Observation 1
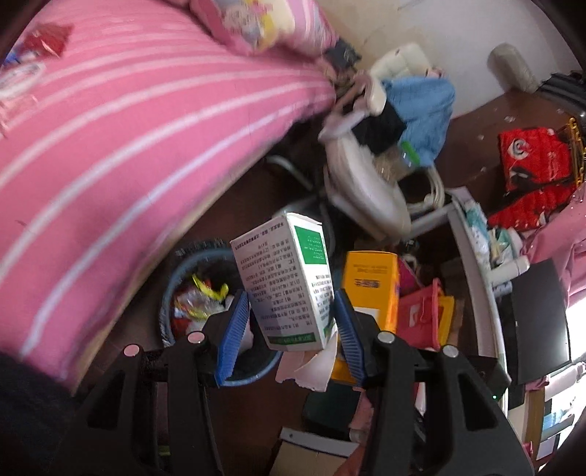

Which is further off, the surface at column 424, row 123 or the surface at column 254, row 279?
surface at column 424, row 123
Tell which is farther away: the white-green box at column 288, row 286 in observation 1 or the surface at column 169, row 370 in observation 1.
white-green box at column 288, row 286 in observation 1
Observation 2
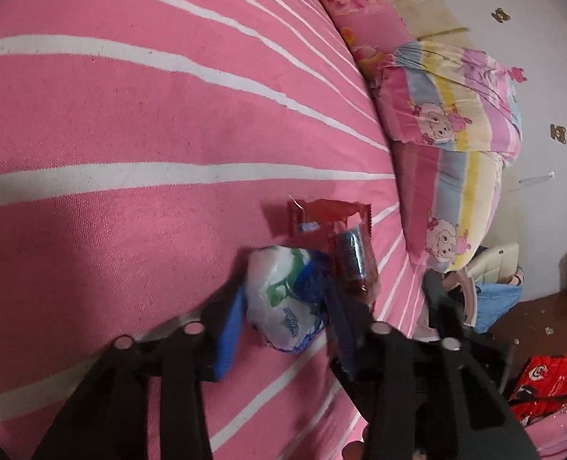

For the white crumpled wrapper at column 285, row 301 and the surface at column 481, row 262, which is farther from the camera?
surface at column 481, row 262
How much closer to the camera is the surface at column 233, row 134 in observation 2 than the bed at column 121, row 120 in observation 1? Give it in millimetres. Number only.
45
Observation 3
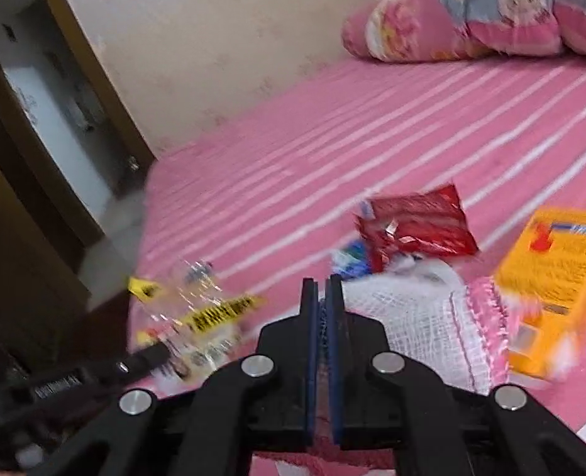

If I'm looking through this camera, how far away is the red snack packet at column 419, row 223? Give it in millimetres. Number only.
343
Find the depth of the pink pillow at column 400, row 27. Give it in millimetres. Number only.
868
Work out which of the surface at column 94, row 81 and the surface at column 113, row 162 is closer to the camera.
surface at column 94, row 81
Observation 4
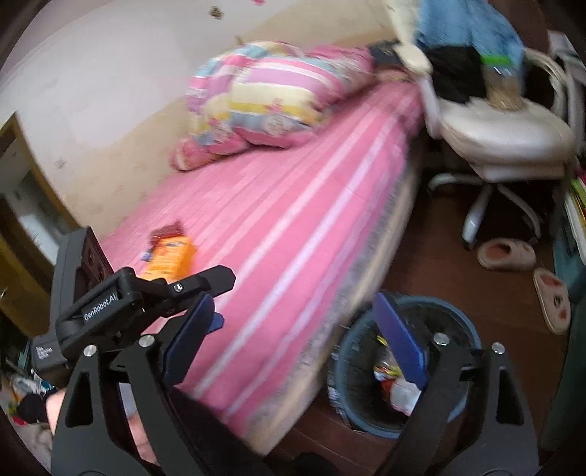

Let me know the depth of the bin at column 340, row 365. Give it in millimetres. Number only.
352
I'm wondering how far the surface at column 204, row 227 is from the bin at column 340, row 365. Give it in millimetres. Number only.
433
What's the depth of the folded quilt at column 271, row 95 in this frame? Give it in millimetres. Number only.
581
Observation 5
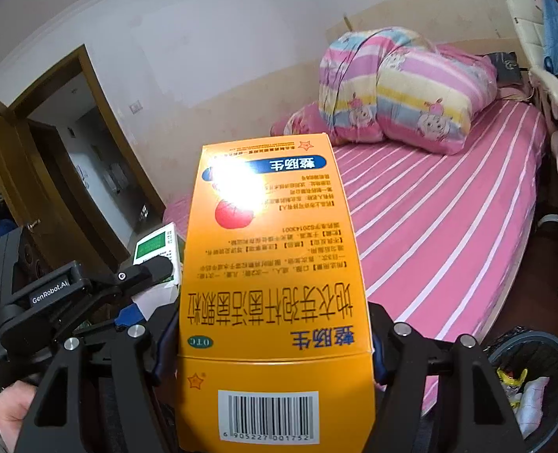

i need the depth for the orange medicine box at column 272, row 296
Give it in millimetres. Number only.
84
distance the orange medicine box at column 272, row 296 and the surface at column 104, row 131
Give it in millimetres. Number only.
5141
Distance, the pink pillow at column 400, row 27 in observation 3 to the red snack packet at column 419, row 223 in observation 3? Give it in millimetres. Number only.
760
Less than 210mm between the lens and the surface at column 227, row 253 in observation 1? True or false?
False
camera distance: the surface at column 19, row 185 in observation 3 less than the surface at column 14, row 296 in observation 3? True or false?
False
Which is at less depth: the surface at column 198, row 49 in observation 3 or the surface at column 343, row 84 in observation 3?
surface at column 343, row 84 in observation 3
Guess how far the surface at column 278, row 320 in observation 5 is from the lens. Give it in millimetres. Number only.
80
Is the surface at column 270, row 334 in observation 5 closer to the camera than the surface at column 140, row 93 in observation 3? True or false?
True
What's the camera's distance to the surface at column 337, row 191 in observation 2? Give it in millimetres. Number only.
234
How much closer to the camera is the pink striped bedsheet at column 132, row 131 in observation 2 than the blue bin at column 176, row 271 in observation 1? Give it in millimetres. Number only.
273
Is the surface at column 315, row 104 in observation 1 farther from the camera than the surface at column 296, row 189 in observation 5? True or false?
True
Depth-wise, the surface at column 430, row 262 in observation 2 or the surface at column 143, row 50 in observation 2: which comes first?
surface at column 143, row 50 in observation 2
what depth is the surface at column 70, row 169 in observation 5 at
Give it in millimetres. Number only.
2014
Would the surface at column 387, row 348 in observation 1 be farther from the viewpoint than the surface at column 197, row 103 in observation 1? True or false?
False
